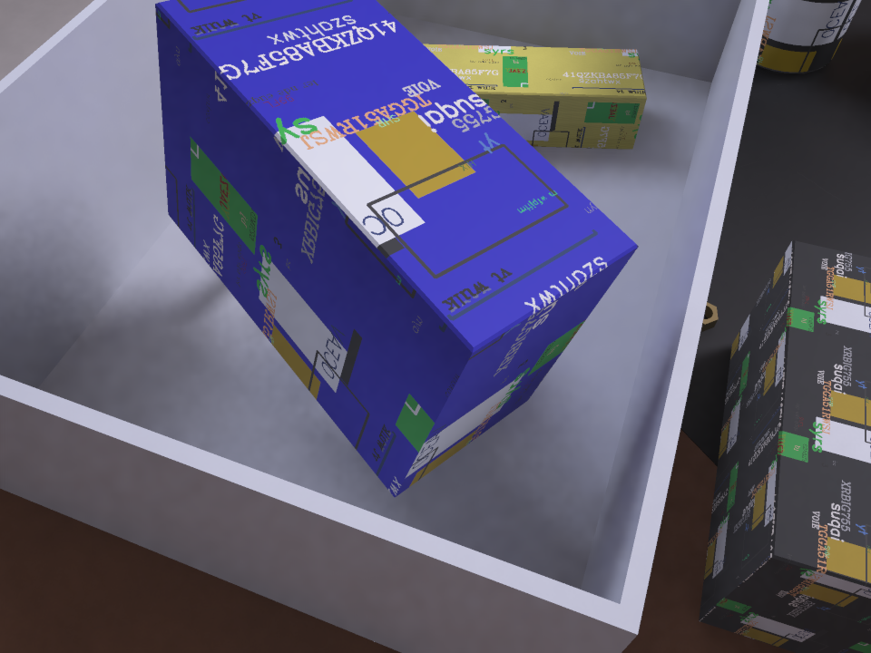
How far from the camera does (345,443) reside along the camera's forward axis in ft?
1.03

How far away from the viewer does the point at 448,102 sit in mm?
223

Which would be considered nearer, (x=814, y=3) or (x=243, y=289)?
(x=243, y=289)

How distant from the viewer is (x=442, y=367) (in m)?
0.19

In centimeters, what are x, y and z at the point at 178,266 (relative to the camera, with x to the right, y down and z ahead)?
(-13.0, -3.1, 37.3)

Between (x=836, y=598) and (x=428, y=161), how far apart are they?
0.18m

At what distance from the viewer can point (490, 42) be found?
19.09 inches

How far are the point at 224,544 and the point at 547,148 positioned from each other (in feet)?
0.94

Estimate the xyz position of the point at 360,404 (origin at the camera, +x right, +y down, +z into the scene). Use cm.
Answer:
(-2.4, 2.5, 23.3)

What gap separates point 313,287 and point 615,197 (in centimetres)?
23.2

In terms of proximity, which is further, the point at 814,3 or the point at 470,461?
the point at 814,3

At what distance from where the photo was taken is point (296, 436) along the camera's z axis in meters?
0.32

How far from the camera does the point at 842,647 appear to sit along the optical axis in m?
0.25

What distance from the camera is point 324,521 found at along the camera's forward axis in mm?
178

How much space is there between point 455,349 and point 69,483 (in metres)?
0.15

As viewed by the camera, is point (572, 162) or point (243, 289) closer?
point (243, 289)

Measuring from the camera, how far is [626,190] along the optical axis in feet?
1.32
